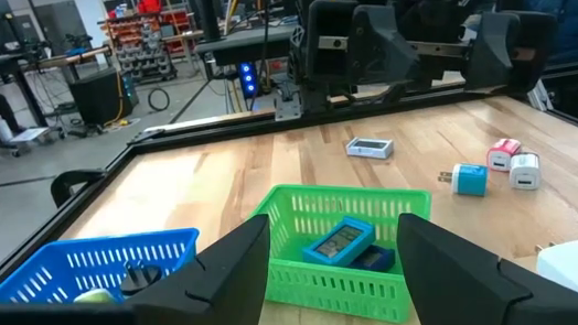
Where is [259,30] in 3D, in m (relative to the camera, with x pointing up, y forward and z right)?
(0.395, 1.071, -0.087)

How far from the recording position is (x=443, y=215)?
1.189 ft

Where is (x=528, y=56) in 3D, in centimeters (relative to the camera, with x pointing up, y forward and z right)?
(8.3, 26.9, 18.7)

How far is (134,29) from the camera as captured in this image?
4503mm

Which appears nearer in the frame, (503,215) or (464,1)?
(464,1)

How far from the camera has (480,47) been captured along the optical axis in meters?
0.243

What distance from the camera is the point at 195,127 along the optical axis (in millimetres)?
745

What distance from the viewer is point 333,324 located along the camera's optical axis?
0.267m

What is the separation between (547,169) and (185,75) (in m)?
5.067

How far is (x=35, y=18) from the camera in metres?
4.020

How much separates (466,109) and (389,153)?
0.712 feet

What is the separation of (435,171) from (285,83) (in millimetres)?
355

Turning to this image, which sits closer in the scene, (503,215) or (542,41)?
(542,41)

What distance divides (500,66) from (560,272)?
154 mm

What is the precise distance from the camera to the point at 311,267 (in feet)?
0.819

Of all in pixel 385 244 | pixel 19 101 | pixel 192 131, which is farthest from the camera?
pixel 19 101

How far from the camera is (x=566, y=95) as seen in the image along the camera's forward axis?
648 mm

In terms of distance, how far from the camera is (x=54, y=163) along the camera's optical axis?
342.5 centimetres

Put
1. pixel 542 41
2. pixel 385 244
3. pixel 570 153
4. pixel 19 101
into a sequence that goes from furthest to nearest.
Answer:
pixel 19 101 > pixel 570 153 > pixel 385 244 > pixel 542 41

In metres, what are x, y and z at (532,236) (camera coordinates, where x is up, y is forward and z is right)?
(-0.067, 0.312, 0.221)

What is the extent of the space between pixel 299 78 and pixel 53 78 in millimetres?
4826

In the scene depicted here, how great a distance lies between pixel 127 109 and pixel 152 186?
4031 millimetres

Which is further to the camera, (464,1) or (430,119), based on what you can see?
(430,119)
